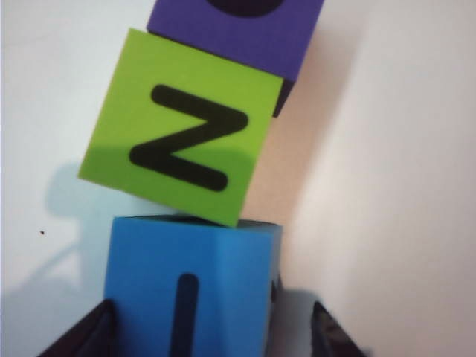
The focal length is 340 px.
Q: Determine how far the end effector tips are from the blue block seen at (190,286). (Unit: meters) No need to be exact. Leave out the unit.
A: 0.01
